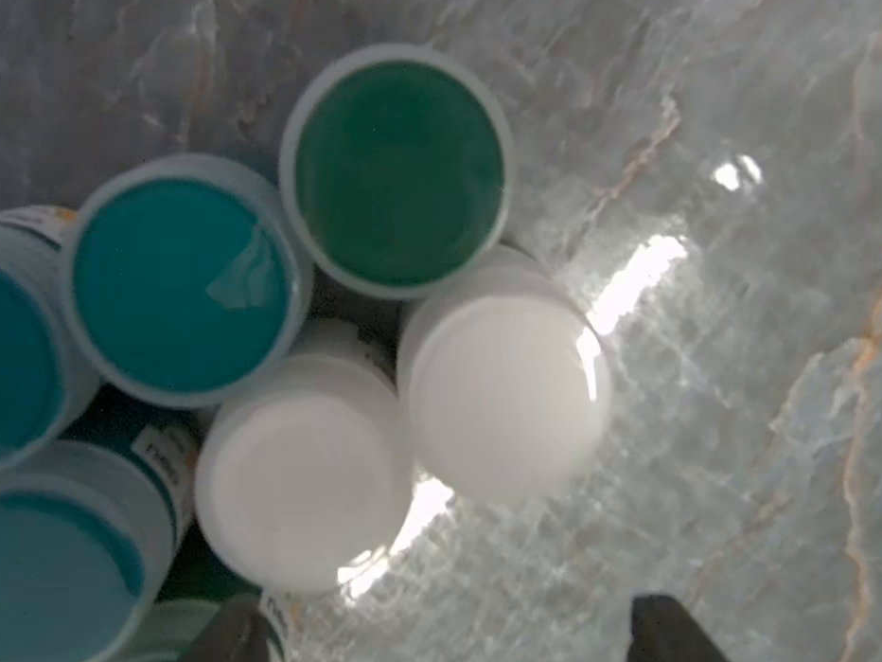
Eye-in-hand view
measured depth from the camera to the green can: 3 inches.
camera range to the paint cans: 3 inches.
